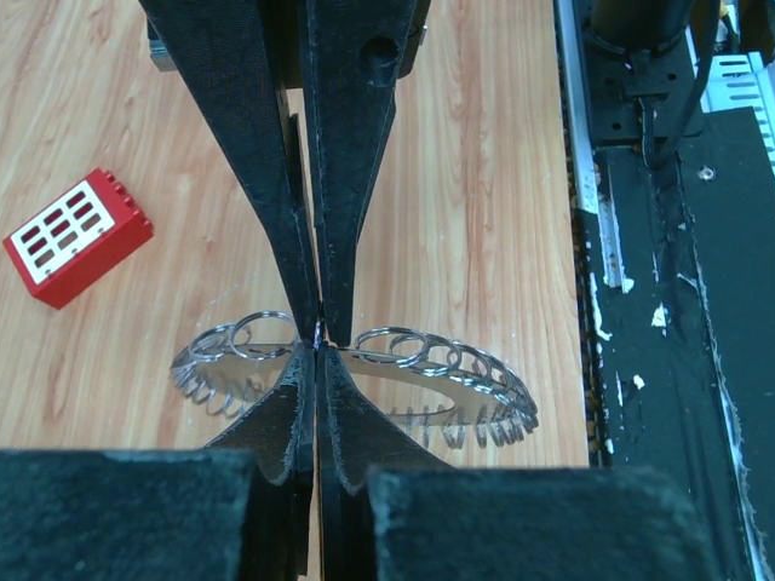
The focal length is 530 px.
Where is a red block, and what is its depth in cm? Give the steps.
Pixel: (82, 235)
Edges: (24, 280), (131, 197)
Apparent size = sqrt((131 - 24)**2 + (280 - 197)**2) = 135 px
Real size ~ 10.0 cm
Distance from the camera = focal length * real size / apparent size = 530 * 10.0 / 135 = 39.3 cm
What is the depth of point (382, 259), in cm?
37.0
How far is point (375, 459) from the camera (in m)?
0.076
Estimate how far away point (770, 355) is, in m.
0.296
